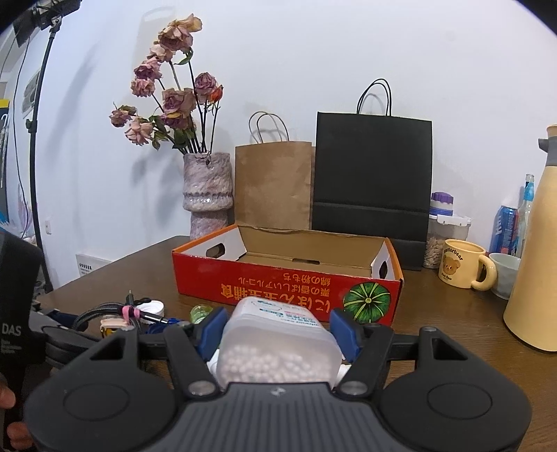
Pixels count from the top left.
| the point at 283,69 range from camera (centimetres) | 58 |
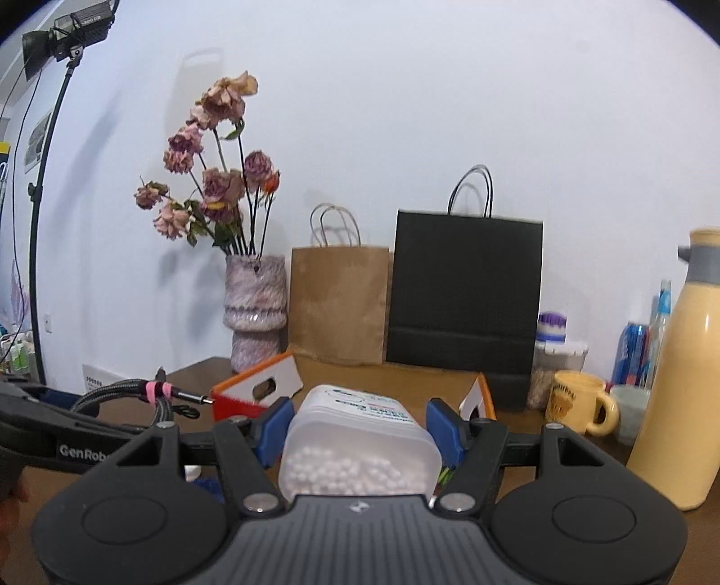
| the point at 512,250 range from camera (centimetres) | 51 |
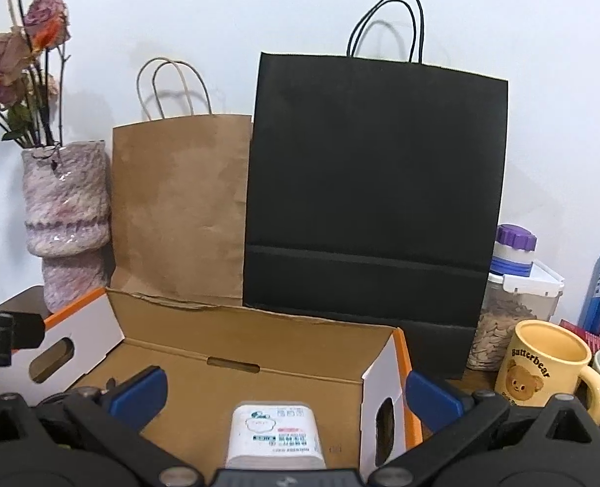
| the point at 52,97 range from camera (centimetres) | 48 |
